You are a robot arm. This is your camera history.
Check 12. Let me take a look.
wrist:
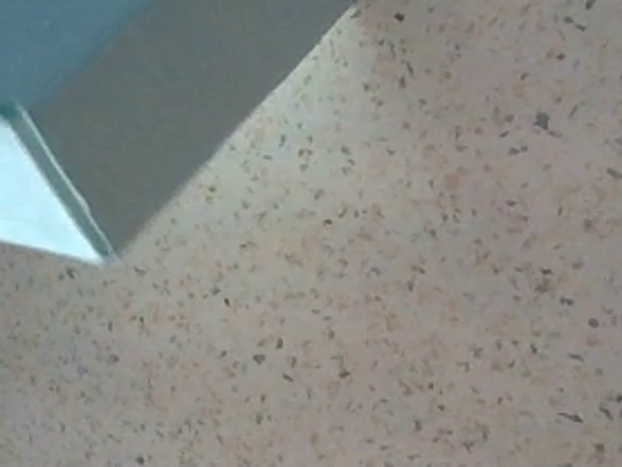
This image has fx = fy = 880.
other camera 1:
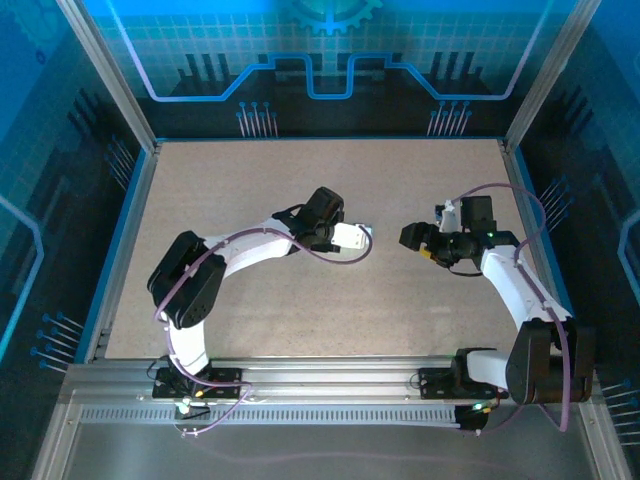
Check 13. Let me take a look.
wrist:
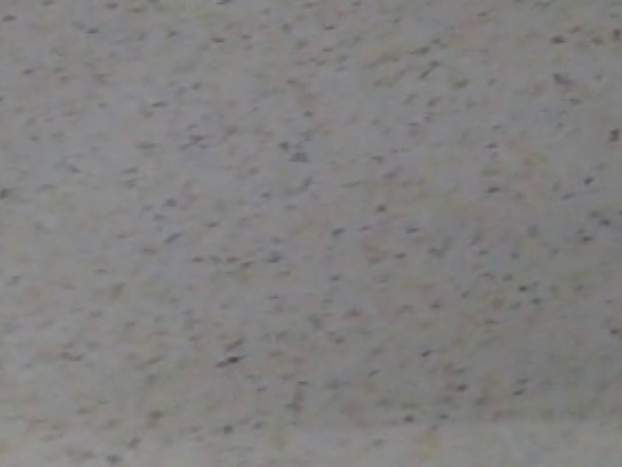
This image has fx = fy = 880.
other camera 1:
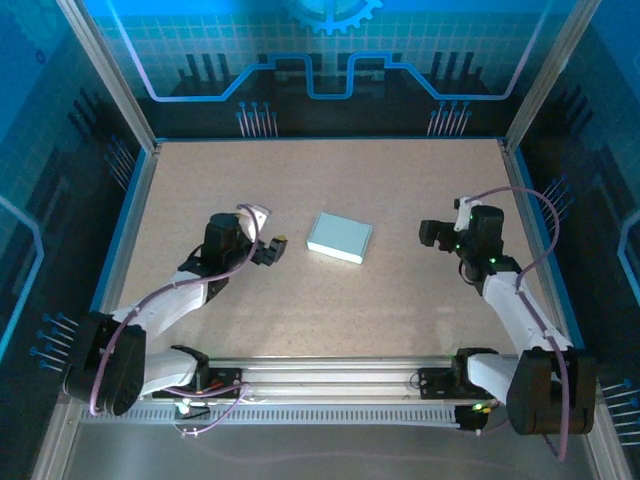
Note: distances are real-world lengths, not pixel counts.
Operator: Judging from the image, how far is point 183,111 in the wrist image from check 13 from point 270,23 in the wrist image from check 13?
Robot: About 45 mm
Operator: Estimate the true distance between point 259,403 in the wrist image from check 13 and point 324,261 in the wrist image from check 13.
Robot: About 47 mm
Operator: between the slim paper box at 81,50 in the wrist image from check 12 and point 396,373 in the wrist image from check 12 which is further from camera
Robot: Point 396,373 in the wrist image from check 12
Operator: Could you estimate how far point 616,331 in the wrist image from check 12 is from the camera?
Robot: About 197 mm
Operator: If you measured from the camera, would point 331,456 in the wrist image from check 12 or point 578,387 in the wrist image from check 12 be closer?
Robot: Point 578,387 in the wrist image from check 12
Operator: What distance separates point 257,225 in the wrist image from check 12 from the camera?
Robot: About 264 mm
